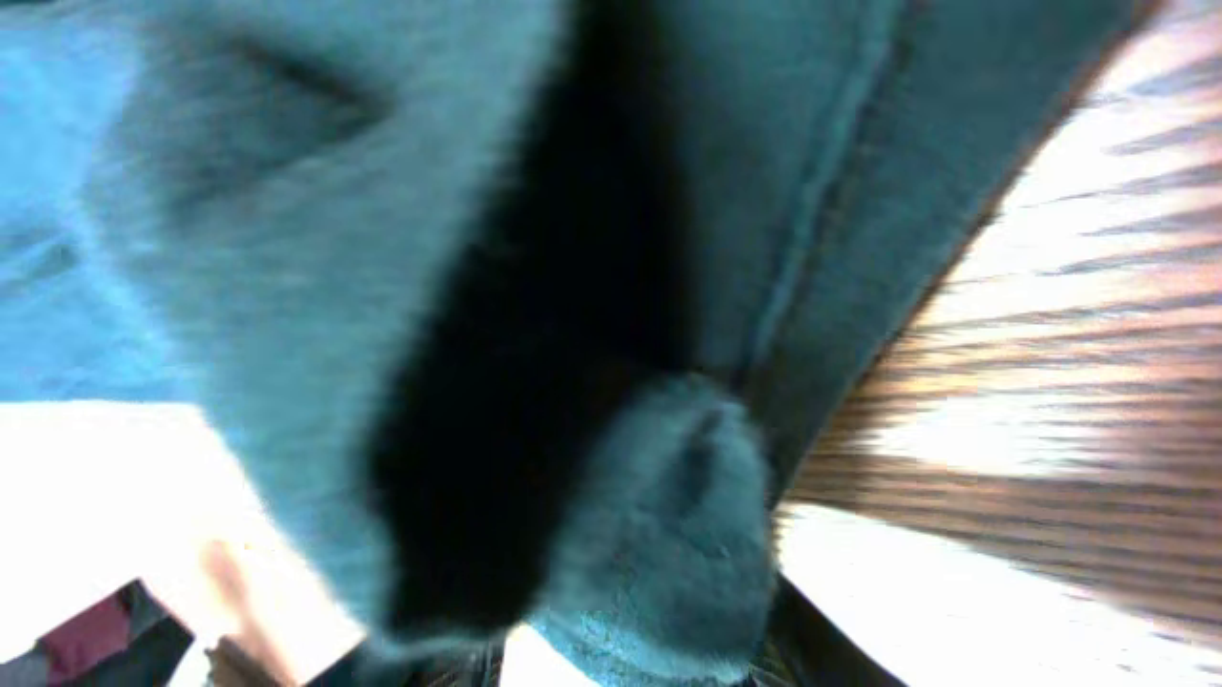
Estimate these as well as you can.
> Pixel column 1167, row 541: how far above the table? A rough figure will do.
about 0.00 m
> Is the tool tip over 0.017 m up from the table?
yes
